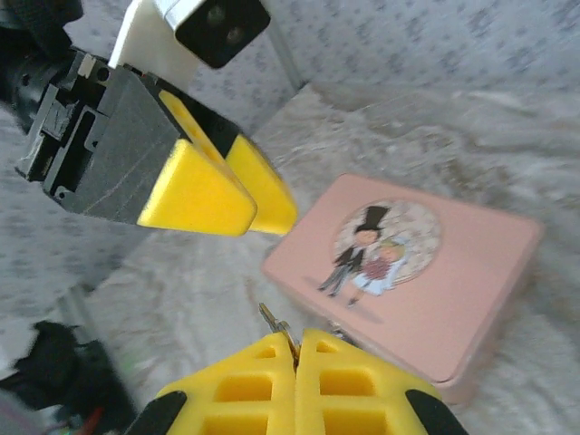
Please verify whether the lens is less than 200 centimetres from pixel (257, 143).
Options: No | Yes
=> Yes
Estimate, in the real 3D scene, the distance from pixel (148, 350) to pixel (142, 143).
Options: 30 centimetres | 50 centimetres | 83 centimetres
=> 50 centimetres
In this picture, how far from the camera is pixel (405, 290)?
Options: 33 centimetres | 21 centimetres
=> 33 centimetres
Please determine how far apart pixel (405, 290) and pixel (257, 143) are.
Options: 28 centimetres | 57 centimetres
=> 57 centimetres
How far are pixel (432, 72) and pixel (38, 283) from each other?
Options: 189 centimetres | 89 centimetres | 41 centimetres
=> 89 centimetres
